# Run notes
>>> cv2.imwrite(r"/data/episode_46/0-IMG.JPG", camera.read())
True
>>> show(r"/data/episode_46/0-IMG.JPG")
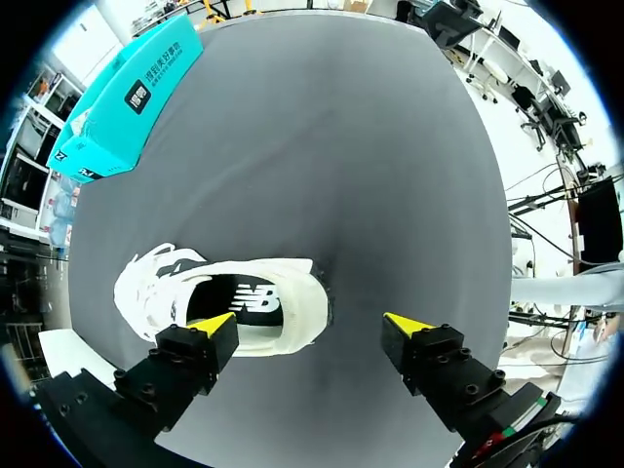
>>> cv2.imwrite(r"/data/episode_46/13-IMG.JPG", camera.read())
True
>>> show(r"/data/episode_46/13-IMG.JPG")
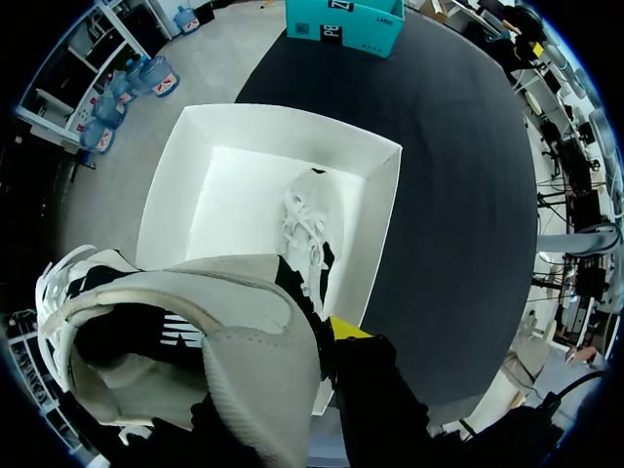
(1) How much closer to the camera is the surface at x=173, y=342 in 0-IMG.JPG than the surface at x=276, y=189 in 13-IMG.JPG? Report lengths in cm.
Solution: 29.2
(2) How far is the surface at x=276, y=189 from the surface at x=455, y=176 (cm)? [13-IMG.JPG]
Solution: 39.2
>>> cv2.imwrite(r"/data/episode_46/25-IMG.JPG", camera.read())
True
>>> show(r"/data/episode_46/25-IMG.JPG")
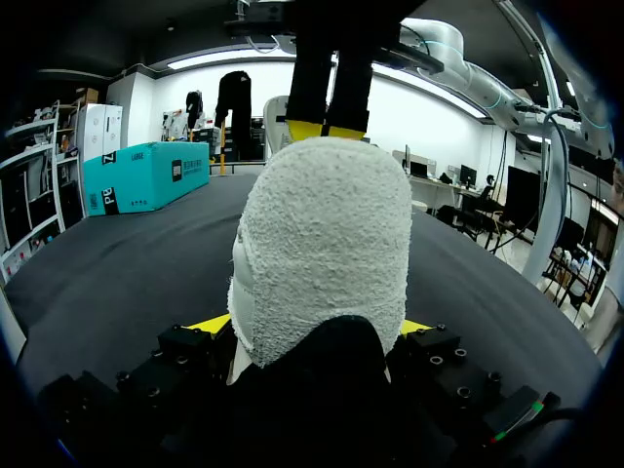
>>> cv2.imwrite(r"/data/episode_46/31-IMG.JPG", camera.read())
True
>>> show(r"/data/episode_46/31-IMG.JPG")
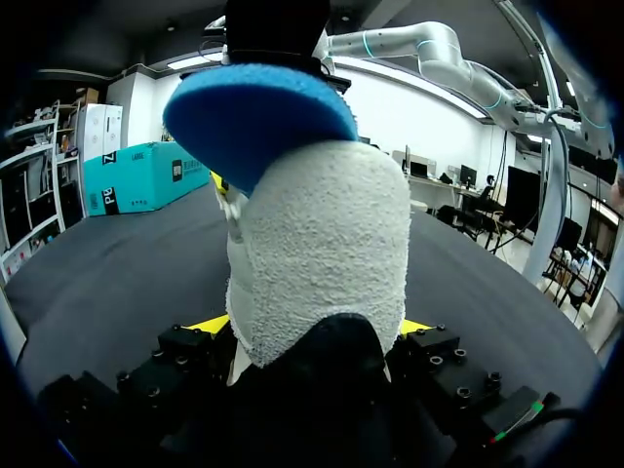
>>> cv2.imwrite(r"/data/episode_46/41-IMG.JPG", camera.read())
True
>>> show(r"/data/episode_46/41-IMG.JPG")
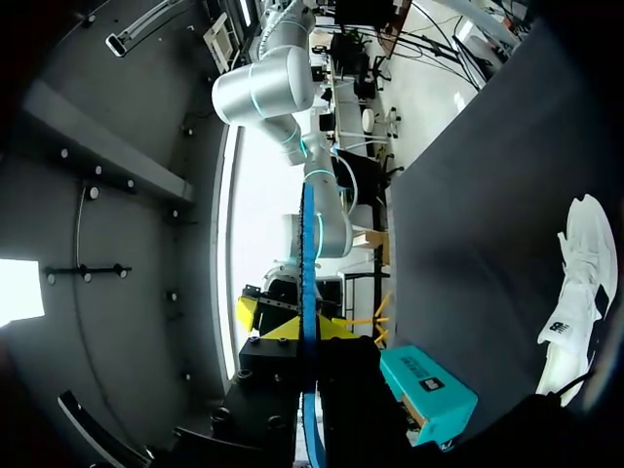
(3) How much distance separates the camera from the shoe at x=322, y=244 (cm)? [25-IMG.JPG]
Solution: 5.7
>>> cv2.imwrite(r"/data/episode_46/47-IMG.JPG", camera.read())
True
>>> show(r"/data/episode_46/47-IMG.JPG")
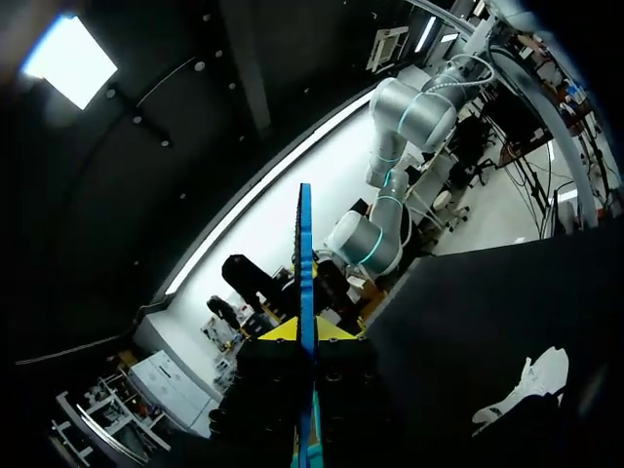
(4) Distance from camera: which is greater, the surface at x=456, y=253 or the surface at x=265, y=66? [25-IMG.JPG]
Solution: surface at x=265, y=66
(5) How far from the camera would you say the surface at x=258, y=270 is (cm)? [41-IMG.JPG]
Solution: 318.9
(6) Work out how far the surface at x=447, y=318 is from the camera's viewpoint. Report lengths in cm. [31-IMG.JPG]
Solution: 14.5
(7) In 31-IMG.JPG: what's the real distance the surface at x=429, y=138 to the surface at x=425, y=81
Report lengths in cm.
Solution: 114.4
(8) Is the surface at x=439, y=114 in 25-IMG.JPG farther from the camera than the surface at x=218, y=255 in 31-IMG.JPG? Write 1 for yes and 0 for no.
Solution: 1
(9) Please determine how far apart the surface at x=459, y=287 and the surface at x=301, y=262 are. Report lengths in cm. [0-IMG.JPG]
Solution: 21.4
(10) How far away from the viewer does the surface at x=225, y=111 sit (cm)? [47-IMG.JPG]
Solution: 221.2
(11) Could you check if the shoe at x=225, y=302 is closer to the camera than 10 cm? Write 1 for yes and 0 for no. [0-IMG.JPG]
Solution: 0
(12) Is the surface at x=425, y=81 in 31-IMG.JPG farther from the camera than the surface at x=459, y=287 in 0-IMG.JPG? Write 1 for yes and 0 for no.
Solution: 1
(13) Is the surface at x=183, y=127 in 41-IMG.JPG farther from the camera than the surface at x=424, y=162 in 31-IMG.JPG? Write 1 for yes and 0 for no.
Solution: 0
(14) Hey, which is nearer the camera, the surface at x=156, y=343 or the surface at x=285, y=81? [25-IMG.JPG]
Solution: surface at x=156, y=343
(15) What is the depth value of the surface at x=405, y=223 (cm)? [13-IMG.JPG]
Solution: 36.0
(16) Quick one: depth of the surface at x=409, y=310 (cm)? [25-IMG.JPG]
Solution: 15.7
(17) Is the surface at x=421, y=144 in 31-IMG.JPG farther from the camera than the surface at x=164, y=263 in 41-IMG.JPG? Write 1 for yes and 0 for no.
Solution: 1
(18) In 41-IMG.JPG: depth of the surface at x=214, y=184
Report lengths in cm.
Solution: 297.1
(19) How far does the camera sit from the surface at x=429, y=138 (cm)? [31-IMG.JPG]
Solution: 307.6
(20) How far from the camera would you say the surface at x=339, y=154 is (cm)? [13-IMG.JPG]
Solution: 29.4
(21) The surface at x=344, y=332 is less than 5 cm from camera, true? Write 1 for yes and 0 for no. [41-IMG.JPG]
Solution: 0
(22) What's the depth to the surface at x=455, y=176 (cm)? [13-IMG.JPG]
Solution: 36.5
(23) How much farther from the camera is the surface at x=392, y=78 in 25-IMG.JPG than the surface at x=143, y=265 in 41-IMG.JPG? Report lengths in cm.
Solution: 41.4
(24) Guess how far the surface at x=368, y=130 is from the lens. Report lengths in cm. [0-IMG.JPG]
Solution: 25.7
